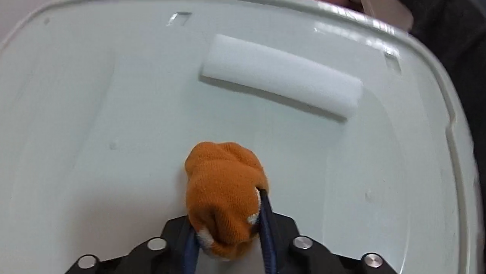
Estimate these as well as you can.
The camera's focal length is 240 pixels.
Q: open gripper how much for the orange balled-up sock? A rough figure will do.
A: About 31 mm
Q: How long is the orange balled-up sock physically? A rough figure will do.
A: About 57 mm
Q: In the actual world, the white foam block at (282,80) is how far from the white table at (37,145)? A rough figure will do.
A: About 202 mm
